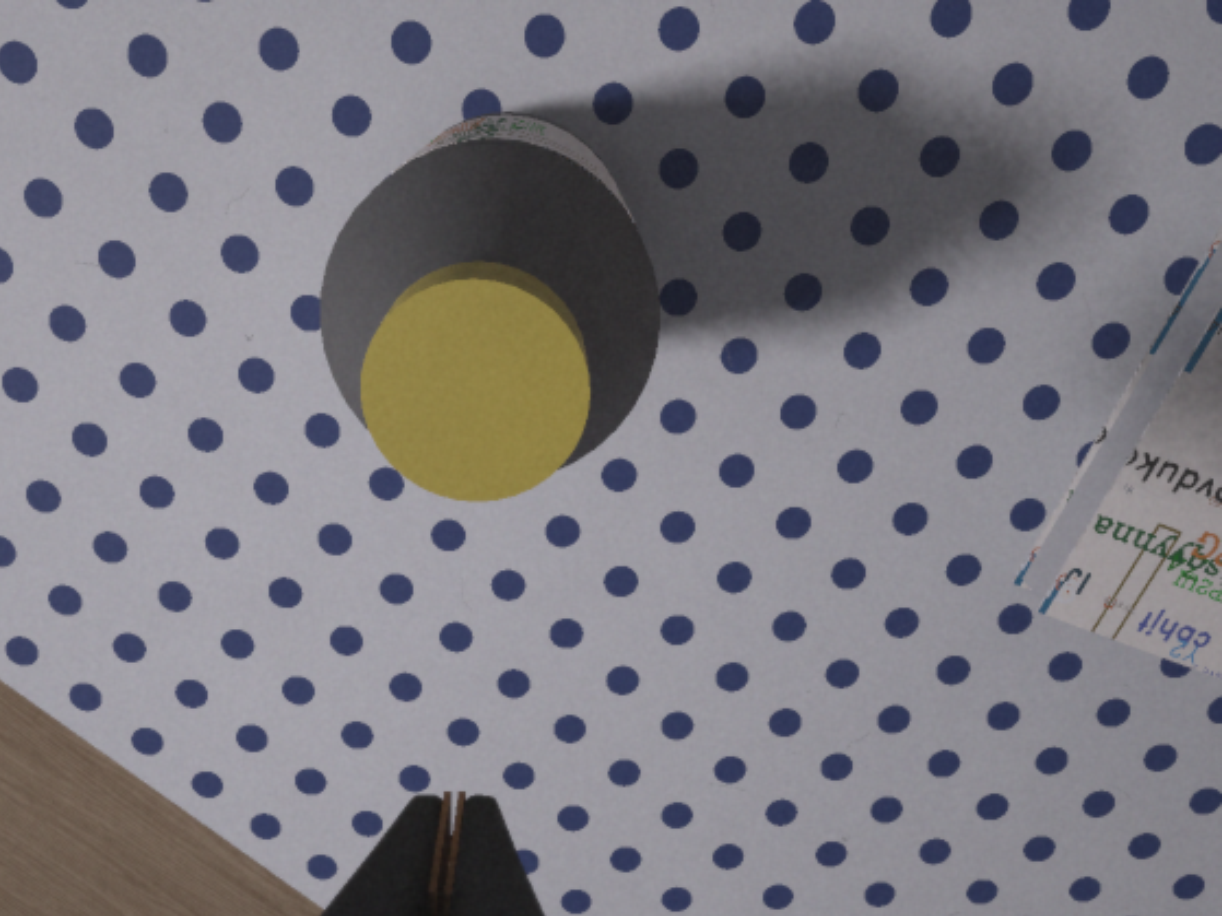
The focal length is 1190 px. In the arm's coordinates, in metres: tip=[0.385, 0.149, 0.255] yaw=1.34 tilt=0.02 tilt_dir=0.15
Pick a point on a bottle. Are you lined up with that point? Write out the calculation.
Bottle: at (484, 326)
Going straight down, the gripper lands at: (508, 393)
Offset right in the image ≈ 0.001 m
Offset up in the image ≈ 0.048 m
Image right, in the arm's axes = (cos(yaw), sin(yaw)) = (cos(1.34), sin(1.34)) = (0.229, 0.973)
Image up, in the arm's axes = (-sin(yaw), cos(yaw)) = (-0.973, 0.229)
Move = offset right × image right + offset up × image up = 0.001 × (0.229, 0.973) + 0.048 × (-0.973, 0.229) = (-0.046, 0.012) m
Target = tip + move = (0.385, 0.149) + (-0.046, 0.012) = (0.339, 0.161) m
Length of the move = √((-0.046)² + 0.012²) = 0.048 m
Lined up (within 0.02 m)? 0.048 ≥ 0.02, so no
